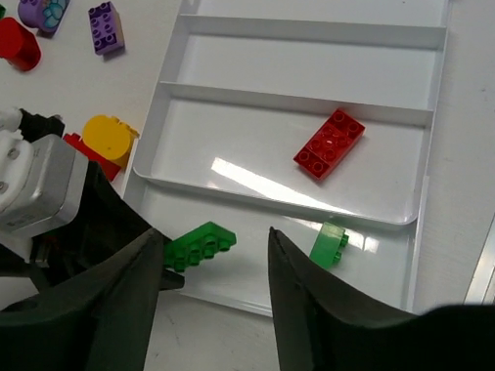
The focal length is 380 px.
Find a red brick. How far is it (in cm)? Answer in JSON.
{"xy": [330, 144], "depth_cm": 34.9}
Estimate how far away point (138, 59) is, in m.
0.45
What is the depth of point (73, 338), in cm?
6.5
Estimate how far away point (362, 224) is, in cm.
34.0
